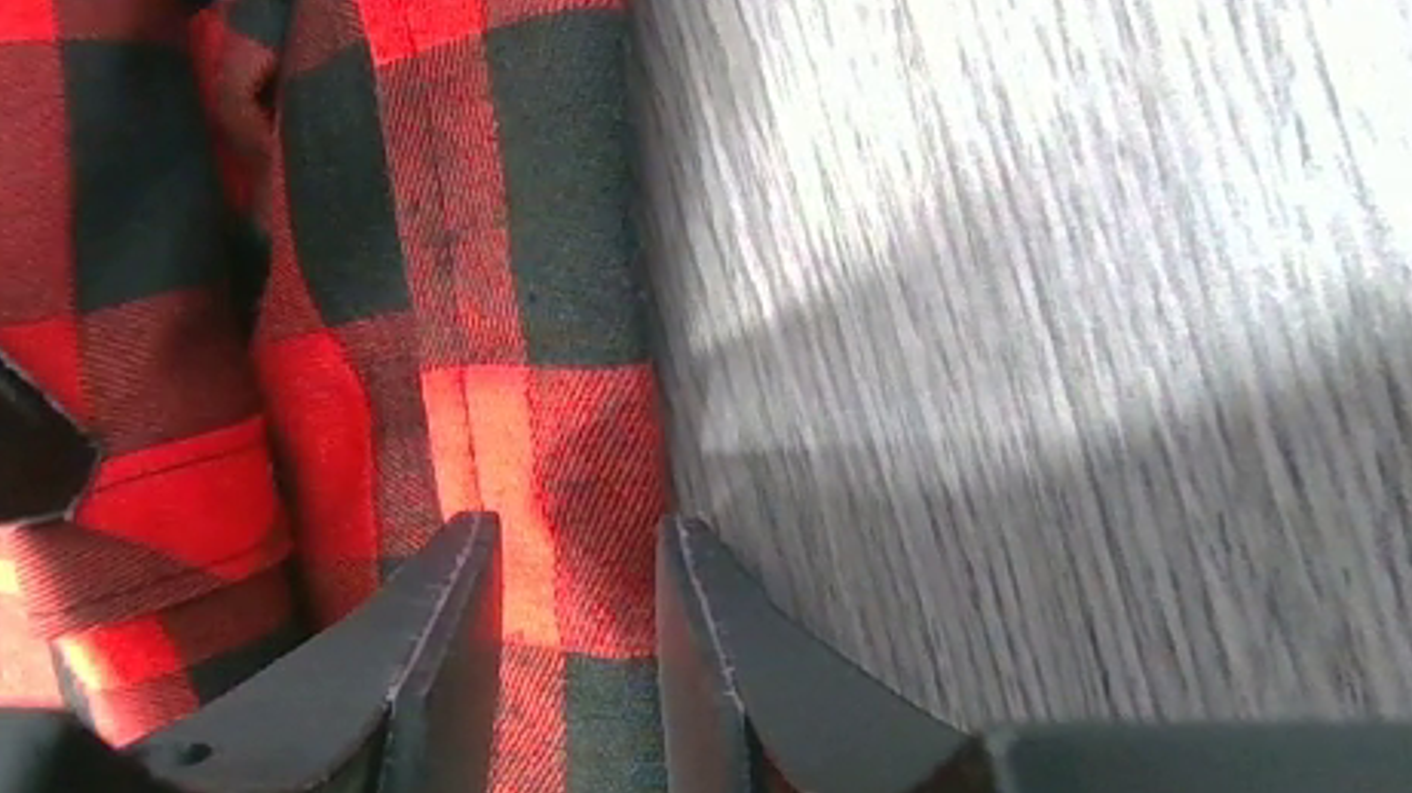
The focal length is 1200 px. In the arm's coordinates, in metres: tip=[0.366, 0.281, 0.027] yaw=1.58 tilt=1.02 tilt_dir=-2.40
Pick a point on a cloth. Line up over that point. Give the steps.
Cloth: pixel (218, 71)
Where the gripper would land: (586, 540)
Gap right in the picture ~ -0.081 m
Gap up in the picture ~ 0.062 m
Picture right, in the arm's axes = (cos(yaw), sin(yaw)) = (cos(1.58), sin(1.58)) = (-0.009, 1.000)
Picture up, in the arm's axes = (-sin(yaw), cos(yaw)) = (-1.000, -0.009)
Move = gap right * picture right + gap up * picture up = -0.081 * (-0.009, 1.000) + 0.062 * (-1.000, -0.009) = (-0.061, -0.082) m
New position = tip + move = (0.366, 0.281) + (-0.061, -0.082) = (0.305, 0.199) m
Distance to move = sqrt((-0.061)**2 + (-0.082)**2) = 0.102 m
Lined up before the move (within 0.02 m)? 0.102 >= 0.02, so no
